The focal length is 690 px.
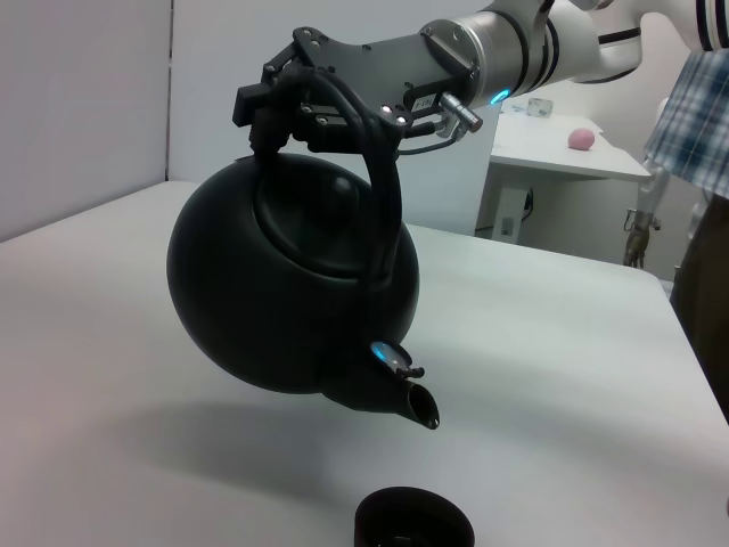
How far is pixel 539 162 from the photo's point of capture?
1.69m

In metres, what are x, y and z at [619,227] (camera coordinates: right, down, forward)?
(0.896, -0.167, 2.388)

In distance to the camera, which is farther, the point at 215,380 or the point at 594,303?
the point at 594,303

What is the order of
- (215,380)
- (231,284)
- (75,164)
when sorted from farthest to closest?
(75,164), (215,380), (231,284)

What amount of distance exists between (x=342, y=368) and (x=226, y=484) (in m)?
0.10

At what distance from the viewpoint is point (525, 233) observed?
8.067 ft

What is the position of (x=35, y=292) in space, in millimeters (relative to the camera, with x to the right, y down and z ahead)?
(-243, 12, 531)

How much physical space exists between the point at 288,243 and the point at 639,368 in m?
0.34

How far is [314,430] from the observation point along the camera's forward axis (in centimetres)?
40.5

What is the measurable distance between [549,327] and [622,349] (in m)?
0.06

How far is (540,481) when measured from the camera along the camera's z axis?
1.268 feet

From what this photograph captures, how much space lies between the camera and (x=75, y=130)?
689mm

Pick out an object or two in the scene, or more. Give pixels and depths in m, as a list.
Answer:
- handle (382,188): 0.305 m

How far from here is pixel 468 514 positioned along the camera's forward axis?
354mm

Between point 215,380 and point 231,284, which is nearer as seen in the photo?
point 231,284

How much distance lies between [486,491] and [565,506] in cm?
4.1

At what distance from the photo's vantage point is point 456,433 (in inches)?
16.56

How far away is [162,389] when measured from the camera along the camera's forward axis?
427 millimetres
